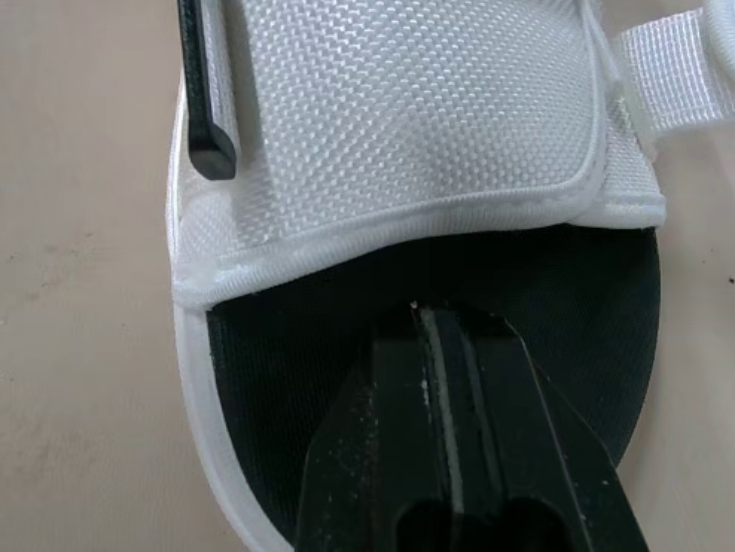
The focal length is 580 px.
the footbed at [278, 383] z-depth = 89 millimeters.
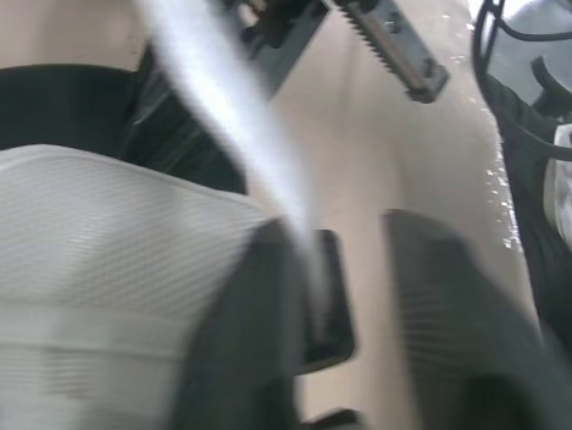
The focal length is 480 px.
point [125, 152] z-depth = 119 millimeters.
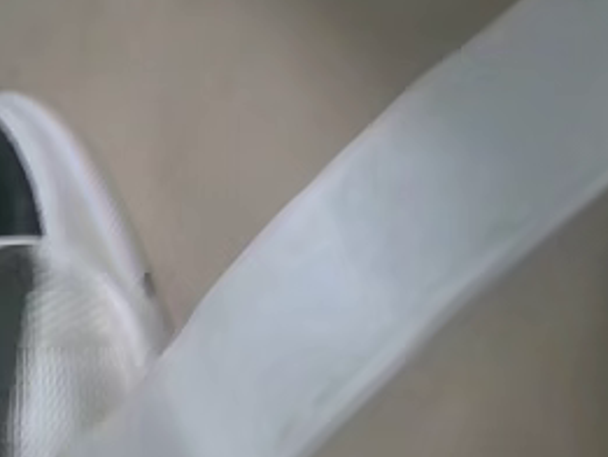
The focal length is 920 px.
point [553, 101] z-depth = 101 millimeters.
